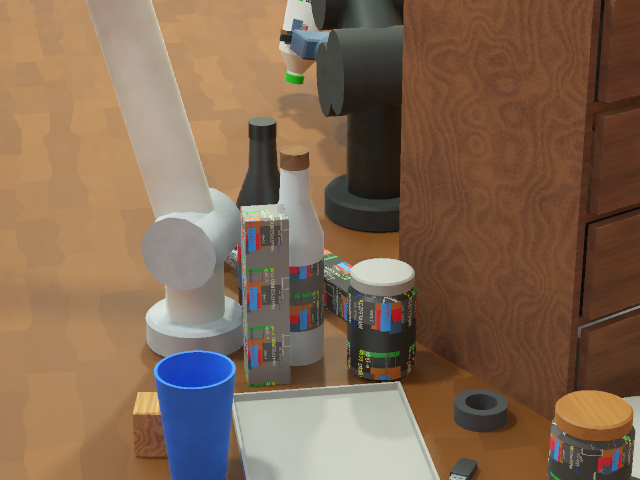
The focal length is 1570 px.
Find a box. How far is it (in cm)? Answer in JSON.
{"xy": [265, 294], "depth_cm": 157.5}
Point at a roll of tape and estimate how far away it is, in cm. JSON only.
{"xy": [480, 410], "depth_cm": 153.0}
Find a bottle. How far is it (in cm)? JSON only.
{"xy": [303, 258], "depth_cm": 160.9}
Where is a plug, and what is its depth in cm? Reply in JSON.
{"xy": [464, 469], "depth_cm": 145.0}
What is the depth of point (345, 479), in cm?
144.5
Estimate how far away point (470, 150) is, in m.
1.554
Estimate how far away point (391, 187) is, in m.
1.992
